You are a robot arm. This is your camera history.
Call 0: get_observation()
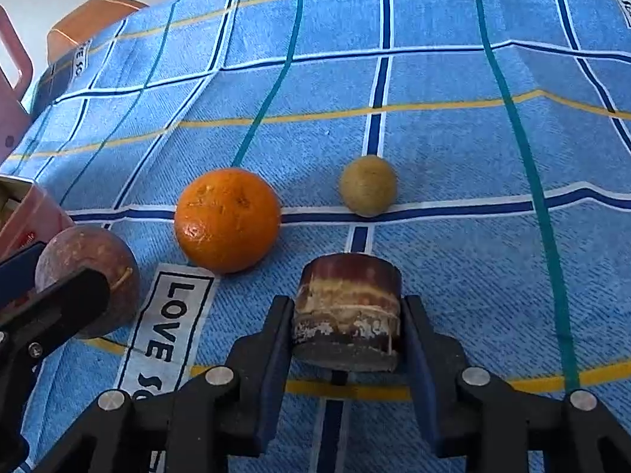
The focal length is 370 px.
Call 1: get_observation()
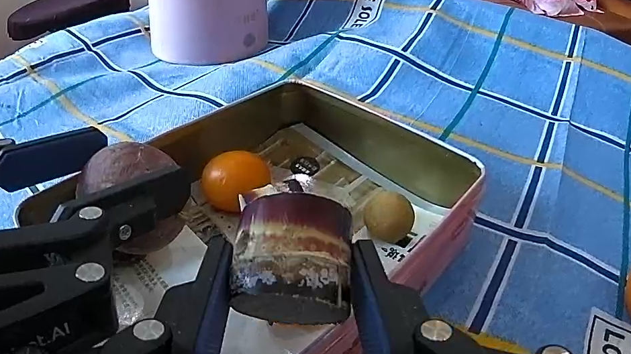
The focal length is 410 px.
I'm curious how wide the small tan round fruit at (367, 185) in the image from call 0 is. ~1.0 inches
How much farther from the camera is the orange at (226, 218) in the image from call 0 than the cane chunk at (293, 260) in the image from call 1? 1.5 inches
